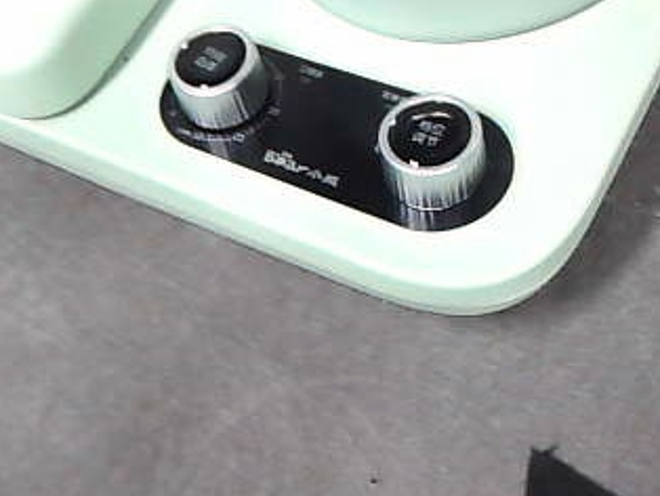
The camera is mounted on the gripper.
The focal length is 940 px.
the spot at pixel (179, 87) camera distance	335 millimeters
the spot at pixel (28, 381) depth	368 millimeters
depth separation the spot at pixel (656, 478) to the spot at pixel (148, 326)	57 millimeters
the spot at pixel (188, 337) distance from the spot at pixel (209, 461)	52 millimeters
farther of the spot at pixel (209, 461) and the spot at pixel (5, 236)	the spot at pixel (5, 236)
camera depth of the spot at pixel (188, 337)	367 millimeters
